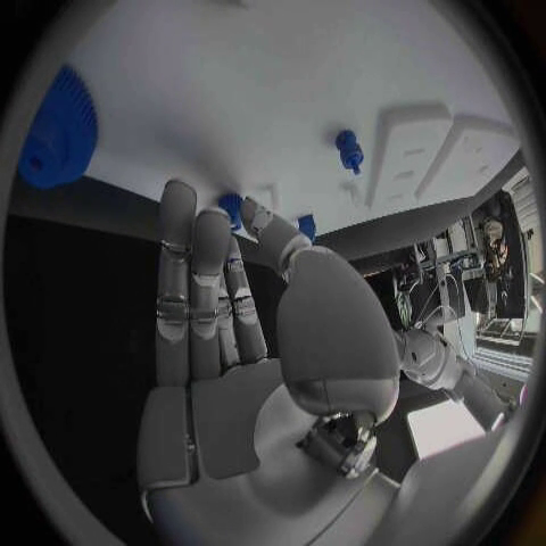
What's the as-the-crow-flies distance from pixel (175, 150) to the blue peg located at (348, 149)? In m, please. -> roughly 0.099 meters
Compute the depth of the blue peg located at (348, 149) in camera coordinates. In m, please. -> roughly 0.070 meters
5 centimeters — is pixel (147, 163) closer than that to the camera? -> no
